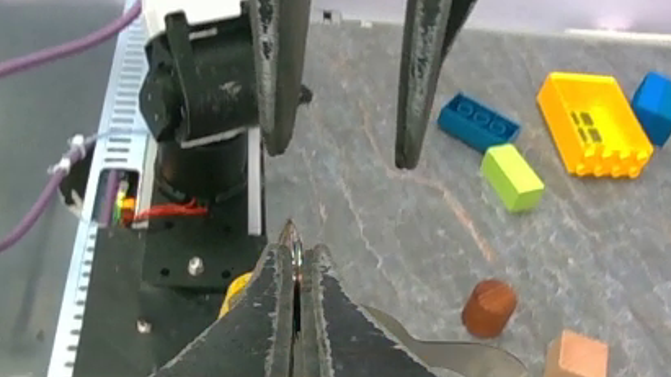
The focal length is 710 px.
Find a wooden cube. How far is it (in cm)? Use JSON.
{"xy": [577, 354], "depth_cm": 44.0}
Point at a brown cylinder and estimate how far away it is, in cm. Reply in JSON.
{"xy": [490, 306], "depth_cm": 45.5}
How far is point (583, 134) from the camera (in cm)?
59.6
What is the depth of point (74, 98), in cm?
57.8
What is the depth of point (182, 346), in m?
0.435
